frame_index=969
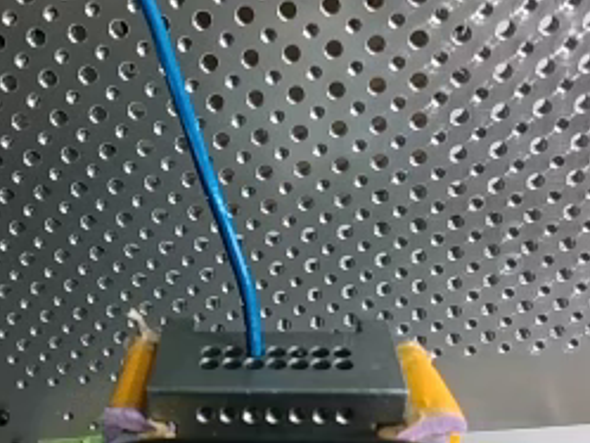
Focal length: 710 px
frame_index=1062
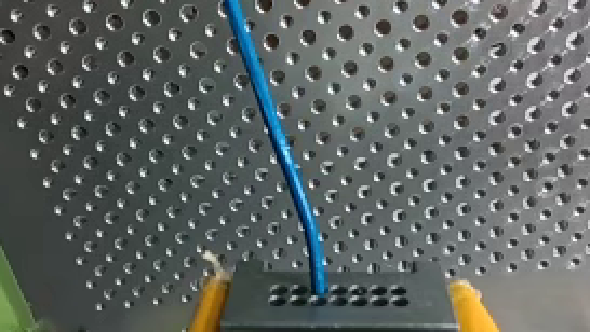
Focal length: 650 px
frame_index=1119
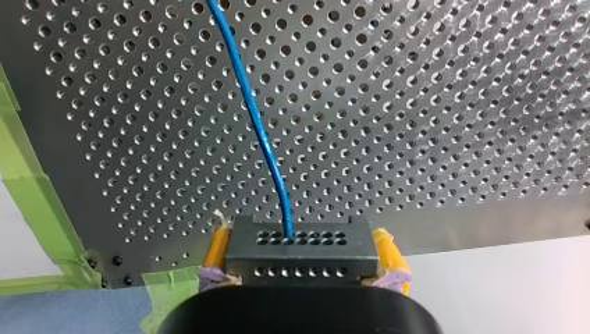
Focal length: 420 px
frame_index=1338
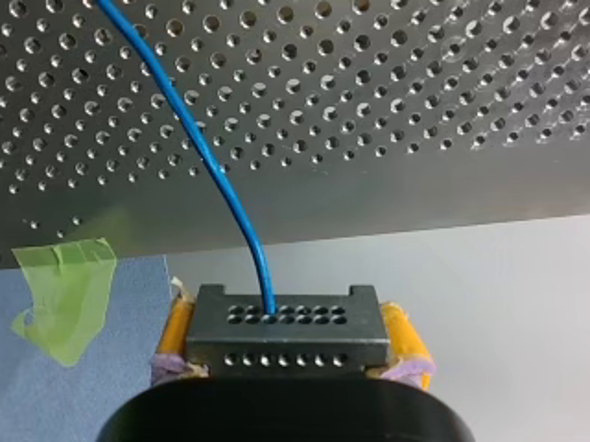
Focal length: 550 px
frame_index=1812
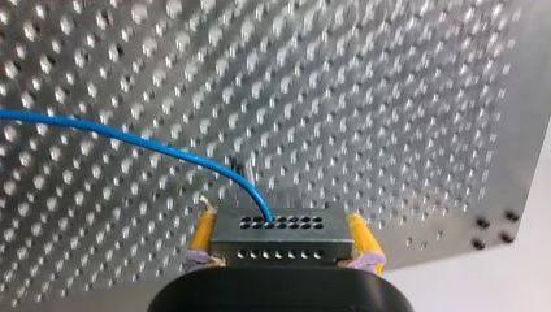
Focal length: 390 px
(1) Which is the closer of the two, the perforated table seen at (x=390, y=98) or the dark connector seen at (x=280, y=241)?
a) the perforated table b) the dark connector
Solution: b
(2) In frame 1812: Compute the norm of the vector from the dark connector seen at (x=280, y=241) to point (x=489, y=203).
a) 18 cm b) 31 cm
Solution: b
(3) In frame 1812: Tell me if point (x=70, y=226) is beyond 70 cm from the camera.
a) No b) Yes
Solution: a
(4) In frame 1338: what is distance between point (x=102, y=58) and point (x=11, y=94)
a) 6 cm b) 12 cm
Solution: a
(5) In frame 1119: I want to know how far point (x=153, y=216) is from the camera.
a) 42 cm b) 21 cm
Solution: a
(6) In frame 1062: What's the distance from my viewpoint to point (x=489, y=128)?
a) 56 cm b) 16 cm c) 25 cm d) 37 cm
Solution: d
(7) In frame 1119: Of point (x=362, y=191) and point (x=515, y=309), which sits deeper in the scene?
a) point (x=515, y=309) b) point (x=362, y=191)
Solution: a
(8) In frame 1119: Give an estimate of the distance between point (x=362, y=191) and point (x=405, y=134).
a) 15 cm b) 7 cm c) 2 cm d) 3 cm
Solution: b
